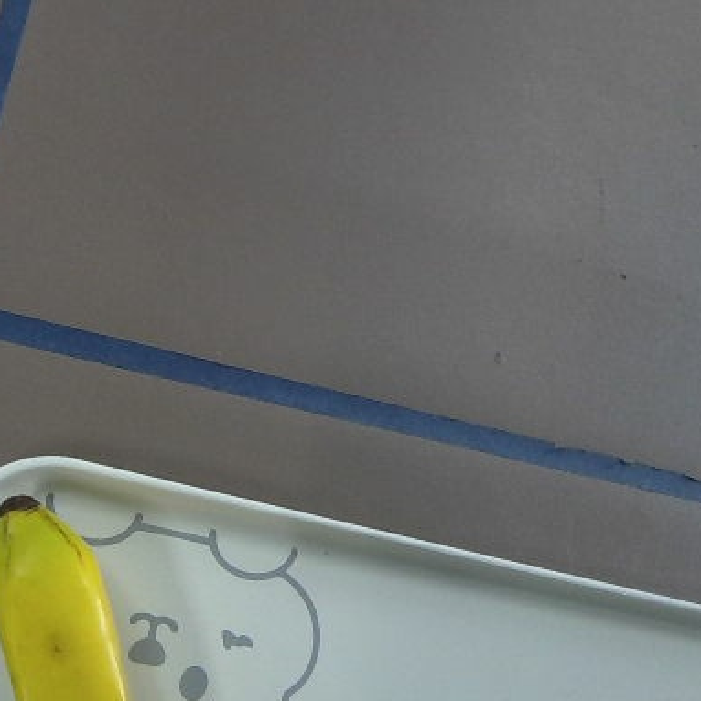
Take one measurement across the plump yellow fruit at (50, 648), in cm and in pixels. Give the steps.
Real size ≈ 3.0 cm
Opposite edges: (6, 660), (117, 632)
Apparent size = √((117 − 6)² + (660 − 632)²) = 114 px
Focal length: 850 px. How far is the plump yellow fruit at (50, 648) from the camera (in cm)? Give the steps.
Distance = focal length × real size ÷ apparent size = 850 × 3.0 ÷ 114 = 22.4 cm
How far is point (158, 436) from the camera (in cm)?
28.9
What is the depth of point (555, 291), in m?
0.343
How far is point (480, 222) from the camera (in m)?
0.339
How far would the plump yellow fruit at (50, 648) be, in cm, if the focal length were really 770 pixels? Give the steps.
Distance = focal length × real size ÷ apparent size = 770 × 3.0 ÷ 114 = 20.3 cm
